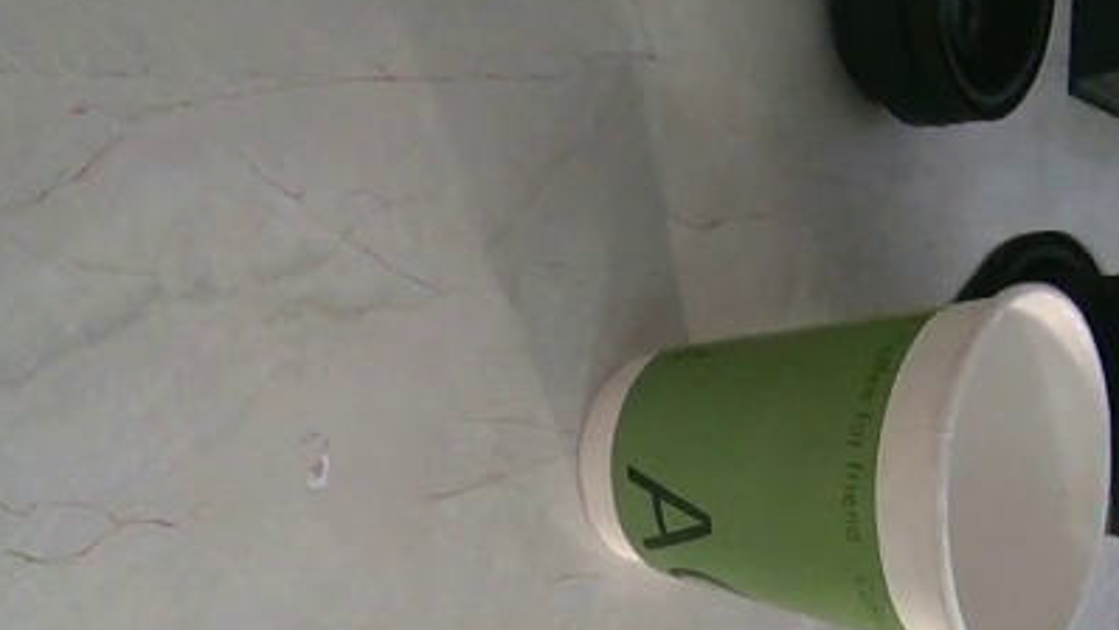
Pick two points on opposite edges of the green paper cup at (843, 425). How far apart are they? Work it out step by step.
Real size ≈ 12.1 cm
Endpoints: (644, 357), (1104, 515)
Size in the image = √((1104 − 644)² + (515 − 357)²) = 486 px
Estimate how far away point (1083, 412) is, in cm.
26.8
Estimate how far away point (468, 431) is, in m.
0.278
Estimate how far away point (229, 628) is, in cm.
23.7
